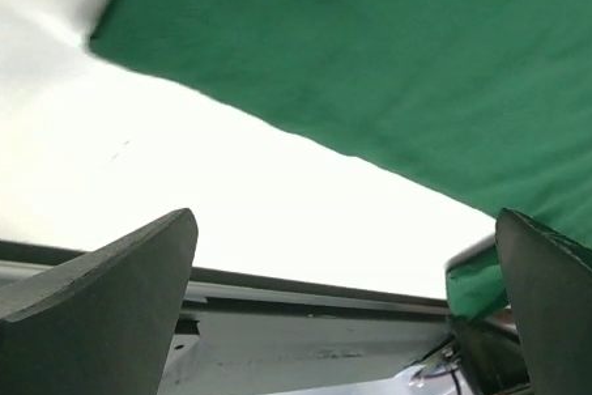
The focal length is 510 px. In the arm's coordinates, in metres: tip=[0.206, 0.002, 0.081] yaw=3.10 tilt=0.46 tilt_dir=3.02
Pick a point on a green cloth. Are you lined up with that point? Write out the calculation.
Green cloth: pixel (519, 21)
Going straight down, the gripper lands at: (264, 75)
Error right in the image ≈ 0.117 m
Error up in the image ≈ -0.014 m (measured parallel to the ground, though from here the point appears above the landing spot)
Image right, in the arm's axes = (cos(yaw), sin(yaw)) = (cos(3.10), sin(3.10)) = (-0.999, 0.042)
Image up, in the arm's axes = (-sin(yaw), cos(yaw)) = (-0.042, -0.999)
Move = error right · image right + error up · image up = 0.117 · (-0.999, 0.042) + (-0.014) · (-0.042, -0.999) = (-0.116, 0.019) m
Target = tip + move = (0.206, 0.002) + (-0.116, 0.019) = (0.090, 0.021) m
Distance to move = √((-0.116)² + 0.019²) = 0.118 m
Lined up (within 0.02 m)? 0.118 ≥ 0.02, so no
